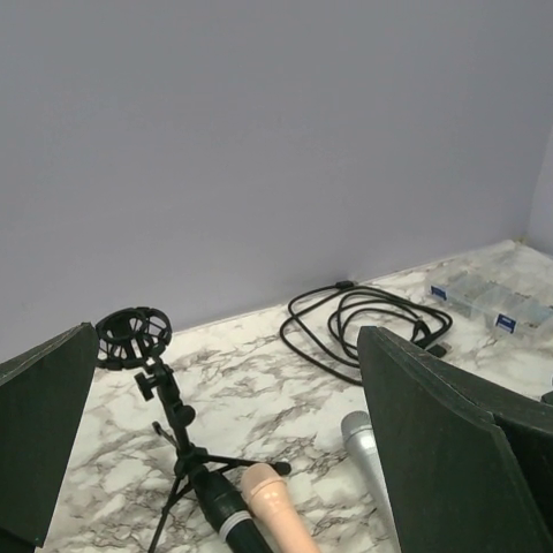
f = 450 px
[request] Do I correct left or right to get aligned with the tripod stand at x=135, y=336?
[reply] left
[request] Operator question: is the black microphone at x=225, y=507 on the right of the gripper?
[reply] no
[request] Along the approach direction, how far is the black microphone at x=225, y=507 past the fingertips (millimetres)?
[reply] 39
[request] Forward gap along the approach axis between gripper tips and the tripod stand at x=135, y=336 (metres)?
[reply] 0.189
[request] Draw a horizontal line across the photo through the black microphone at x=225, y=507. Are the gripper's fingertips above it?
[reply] yes
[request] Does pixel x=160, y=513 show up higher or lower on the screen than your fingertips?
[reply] lower
